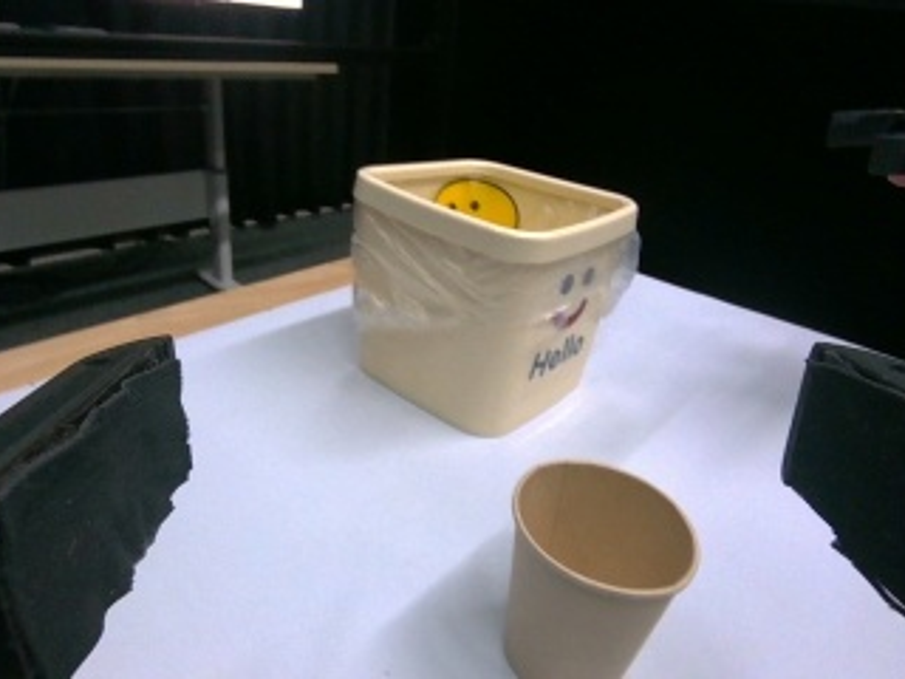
the bin span across: 204mm
farther item, the tan paper cup vs the bin: The bin
dist the bin near (487, 292) to the tan paper cup near (603, 564): 165mm
